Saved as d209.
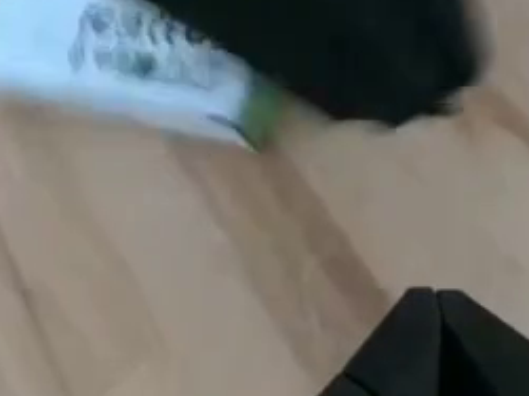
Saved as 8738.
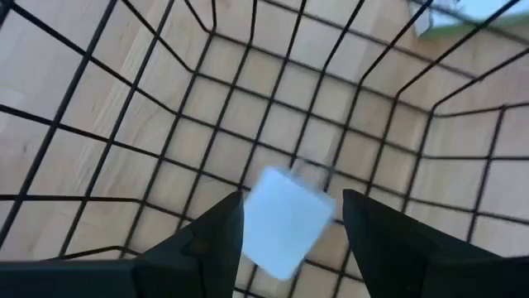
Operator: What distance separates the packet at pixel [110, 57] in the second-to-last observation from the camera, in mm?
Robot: ~173 mm.
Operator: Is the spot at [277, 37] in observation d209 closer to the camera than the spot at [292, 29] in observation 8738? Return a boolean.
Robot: True
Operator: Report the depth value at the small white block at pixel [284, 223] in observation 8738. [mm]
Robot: ~135 mm.
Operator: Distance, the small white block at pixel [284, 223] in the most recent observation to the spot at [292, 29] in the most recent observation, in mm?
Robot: ~120 mm.
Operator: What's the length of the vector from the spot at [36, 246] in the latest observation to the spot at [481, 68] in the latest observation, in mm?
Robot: ~295 mm.
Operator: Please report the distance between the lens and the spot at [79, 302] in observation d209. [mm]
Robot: ~175 mm.
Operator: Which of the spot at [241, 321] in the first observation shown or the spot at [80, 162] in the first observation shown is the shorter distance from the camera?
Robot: The spot at [241, 321] in the first observation shown.
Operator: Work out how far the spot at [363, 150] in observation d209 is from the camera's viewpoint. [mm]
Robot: ~161 mm.
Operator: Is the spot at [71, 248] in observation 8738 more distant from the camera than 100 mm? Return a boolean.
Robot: True
